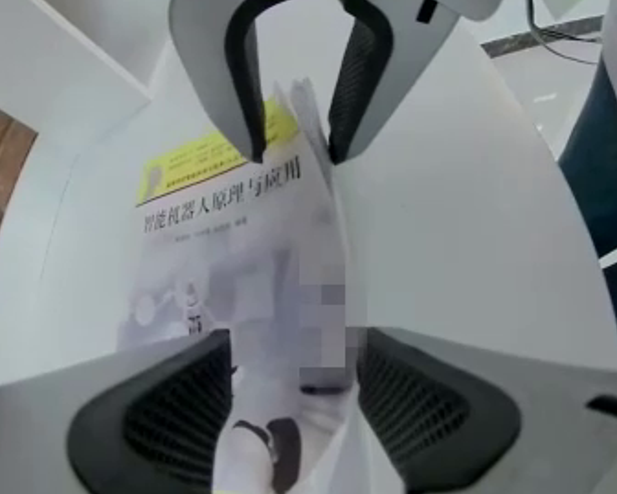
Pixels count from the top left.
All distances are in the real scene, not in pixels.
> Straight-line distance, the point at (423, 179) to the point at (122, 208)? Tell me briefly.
I'd say 28.3 centimeters.
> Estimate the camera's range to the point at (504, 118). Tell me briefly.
It's 12.3 centimeters away.
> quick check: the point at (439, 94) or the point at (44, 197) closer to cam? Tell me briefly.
It's the point at (439, 94).
